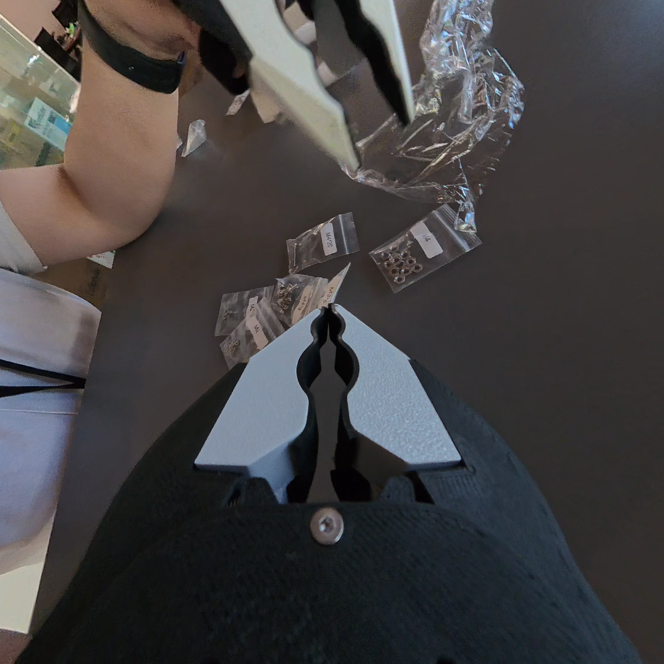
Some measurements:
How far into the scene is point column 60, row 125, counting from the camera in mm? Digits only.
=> 2510
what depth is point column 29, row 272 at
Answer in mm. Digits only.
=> 348
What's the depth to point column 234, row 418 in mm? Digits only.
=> 75
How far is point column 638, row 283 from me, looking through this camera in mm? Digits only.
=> 132
